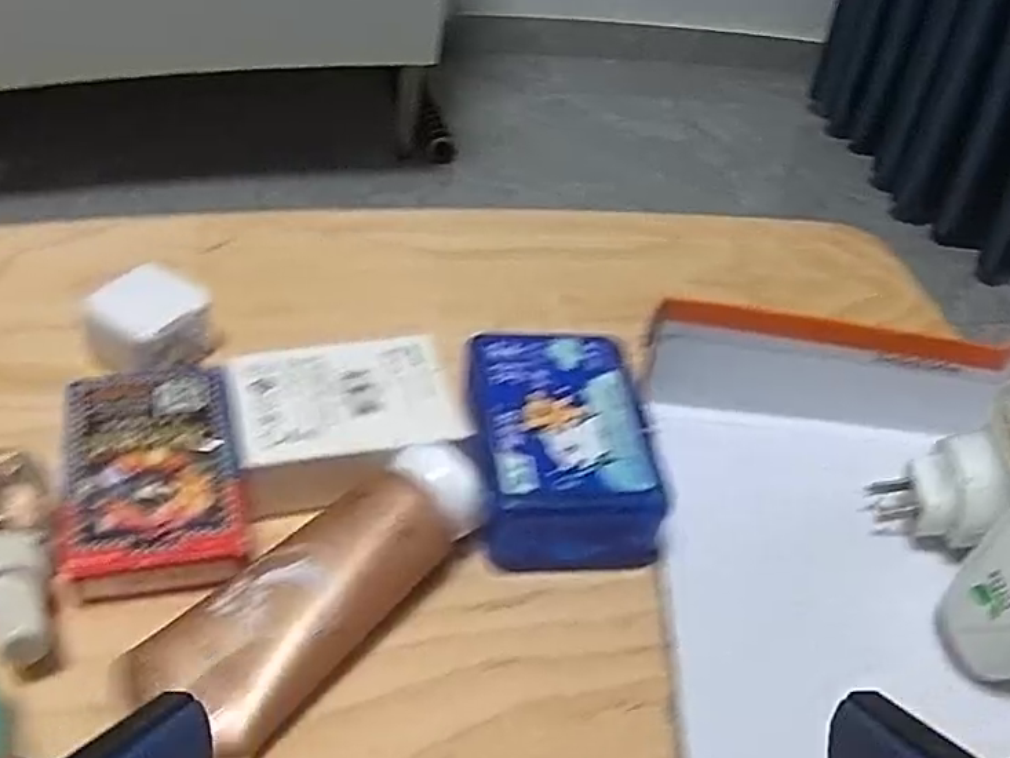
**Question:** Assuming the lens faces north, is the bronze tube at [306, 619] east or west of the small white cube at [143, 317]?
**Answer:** East

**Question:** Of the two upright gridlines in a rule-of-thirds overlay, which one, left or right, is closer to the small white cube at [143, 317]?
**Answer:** Left

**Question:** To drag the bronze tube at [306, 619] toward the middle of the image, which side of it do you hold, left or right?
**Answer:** Right

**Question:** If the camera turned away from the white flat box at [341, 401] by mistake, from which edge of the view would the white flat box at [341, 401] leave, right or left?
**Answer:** Left

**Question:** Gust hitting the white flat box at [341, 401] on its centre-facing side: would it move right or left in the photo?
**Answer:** Left

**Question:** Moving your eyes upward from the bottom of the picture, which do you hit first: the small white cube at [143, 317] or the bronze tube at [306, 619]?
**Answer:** The bronze tube

